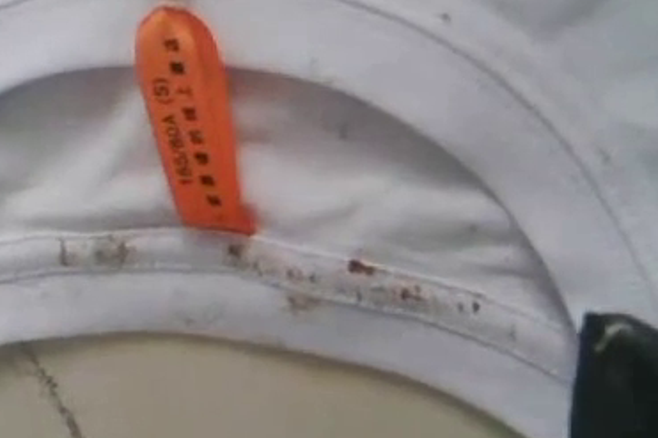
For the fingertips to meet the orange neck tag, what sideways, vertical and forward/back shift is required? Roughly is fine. Left 1 cm; up 2 cm; forward 7 cm
